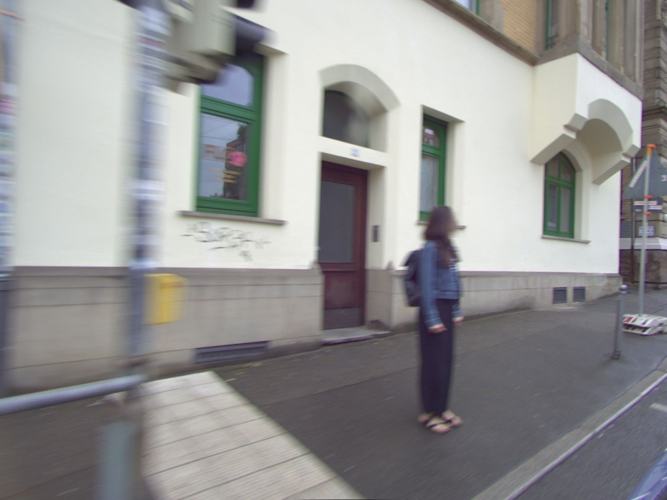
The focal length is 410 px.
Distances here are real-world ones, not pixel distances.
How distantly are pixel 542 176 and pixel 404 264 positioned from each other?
6.48 m

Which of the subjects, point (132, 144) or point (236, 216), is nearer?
point (132, 144)

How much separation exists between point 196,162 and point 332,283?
2399mm

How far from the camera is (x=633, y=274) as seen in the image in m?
13.3

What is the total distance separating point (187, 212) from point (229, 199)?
719 mm

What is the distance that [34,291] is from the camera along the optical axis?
3402 millimetres

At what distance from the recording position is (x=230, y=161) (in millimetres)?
4843

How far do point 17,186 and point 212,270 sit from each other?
1732 mm

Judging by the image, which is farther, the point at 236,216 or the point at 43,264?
the point at 236,216

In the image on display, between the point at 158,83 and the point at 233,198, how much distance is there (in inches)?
124

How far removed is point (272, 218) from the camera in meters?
4.85

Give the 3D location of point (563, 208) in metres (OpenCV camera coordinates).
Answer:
(5.44, -0.94, 9.59)

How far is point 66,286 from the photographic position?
3536mm

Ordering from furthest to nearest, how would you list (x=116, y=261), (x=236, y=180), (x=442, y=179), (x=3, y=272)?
(x=442, y=179), (x=236, y=180), (x=116, y=261), (x=3, y=272)

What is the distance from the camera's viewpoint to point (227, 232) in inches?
174

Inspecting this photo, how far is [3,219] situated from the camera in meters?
3.21

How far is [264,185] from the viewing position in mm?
4934

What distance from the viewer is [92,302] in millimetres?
3631

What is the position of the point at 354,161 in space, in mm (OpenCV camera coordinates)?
(299, -1204, 5805)

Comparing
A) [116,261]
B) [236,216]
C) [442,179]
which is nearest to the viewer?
[116,261]

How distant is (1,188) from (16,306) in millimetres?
883

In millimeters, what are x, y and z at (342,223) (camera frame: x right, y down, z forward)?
(153, -434, 7158)

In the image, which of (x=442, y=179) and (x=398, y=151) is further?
(x=442, y=179)
